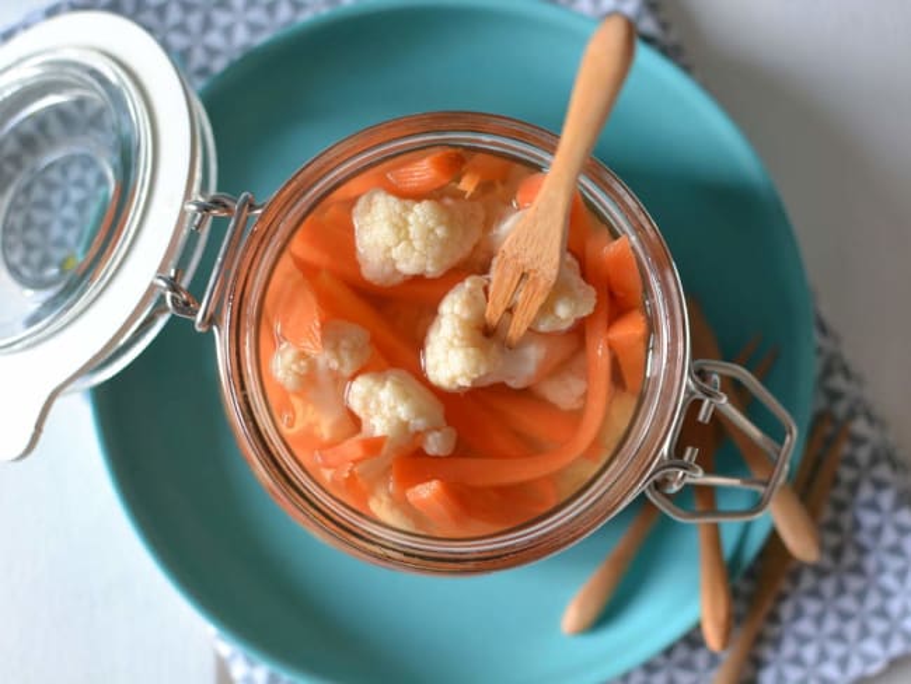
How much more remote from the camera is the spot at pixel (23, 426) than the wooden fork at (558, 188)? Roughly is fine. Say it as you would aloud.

Three inches.

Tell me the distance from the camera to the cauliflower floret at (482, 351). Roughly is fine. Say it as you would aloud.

Twelve inches.

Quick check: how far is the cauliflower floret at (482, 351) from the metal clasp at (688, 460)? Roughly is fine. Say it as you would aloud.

Two inches.

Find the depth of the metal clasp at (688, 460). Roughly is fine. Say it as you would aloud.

Thirteen inches.

